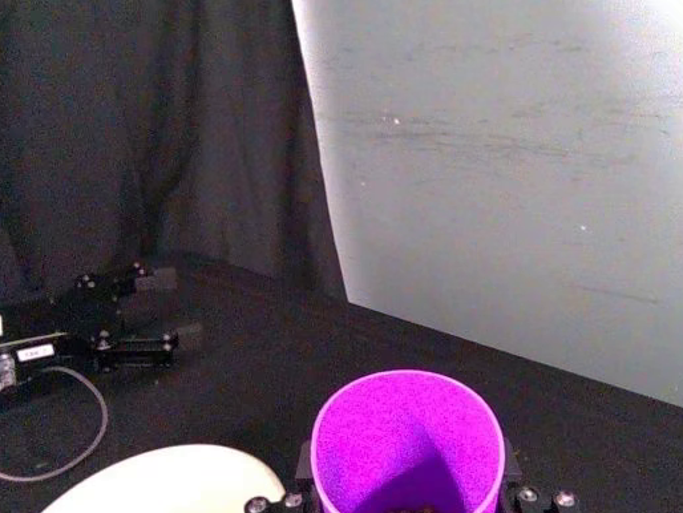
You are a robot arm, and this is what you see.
In terms of distance to the camera, which is greater: the cup @ <407, 469> or pixel <472, 350>?
Pixel <472, 350>.
ok so pixel <238, 164> and pixel <431, 352>, which one is further away from the camera in this shot
Pixel <238, 164>.
When you look at this picture and think about how far things are from the camera, which would you say is nearer, pixel <234, 402> or pixel <537, 166>?
Pixel <234, 402>.
Find the depth of pixel <164, 444>. Round it.
About 17 inches.
How far off is pixel <487, 400> from whoever took this picture? Round it.
About 17 inches.
How far is it from pixel <164, 444> over to the cup @ <407, 469>? Round it.
About 13 inches.
